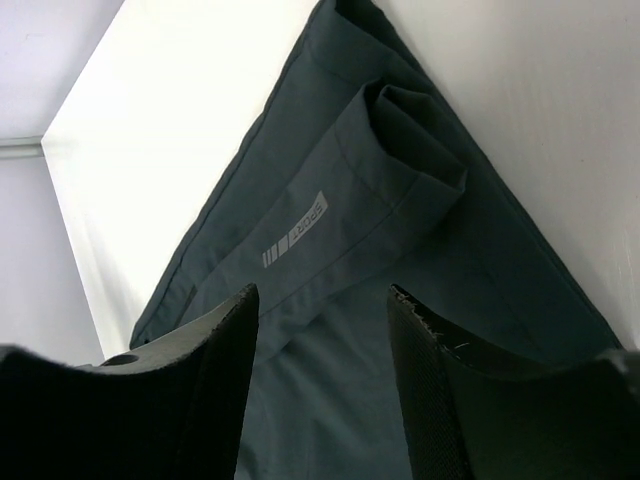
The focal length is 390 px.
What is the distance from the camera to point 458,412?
0.069m

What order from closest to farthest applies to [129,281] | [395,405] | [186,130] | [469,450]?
1. [469,450]
2. [395,405]
3. [186,130]
4. [129,281]

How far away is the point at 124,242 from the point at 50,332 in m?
0.354

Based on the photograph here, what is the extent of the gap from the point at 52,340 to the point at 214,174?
60.4 centimetres

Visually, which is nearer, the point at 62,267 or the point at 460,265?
the point at 460,265

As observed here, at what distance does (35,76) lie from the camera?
0.419 m

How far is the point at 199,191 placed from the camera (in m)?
0.309

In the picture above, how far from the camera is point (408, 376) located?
0.366 ft

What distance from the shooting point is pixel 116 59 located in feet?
1.178

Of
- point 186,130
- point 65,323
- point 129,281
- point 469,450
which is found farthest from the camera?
point 65,323

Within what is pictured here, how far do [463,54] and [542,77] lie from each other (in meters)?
0.030

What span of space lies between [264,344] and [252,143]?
125 mm

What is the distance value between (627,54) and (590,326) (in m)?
0.084

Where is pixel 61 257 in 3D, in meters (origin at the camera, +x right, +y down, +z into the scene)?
(-0.475, 0.015, 0.695)

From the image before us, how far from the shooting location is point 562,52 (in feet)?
0.397

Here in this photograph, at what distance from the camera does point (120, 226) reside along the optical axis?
46.6cm

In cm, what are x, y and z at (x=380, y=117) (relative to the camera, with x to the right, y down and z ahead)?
(2.1, -4.7, 13.8)

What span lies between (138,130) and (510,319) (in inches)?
14.14

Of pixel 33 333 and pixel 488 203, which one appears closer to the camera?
pixel 488 203

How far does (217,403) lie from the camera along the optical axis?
90 millimetres

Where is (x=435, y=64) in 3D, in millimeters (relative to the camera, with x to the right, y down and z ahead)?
(44, -72, 149)

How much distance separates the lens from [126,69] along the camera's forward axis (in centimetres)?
35.1

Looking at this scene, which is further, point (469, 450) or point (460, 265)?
point (460, 265)
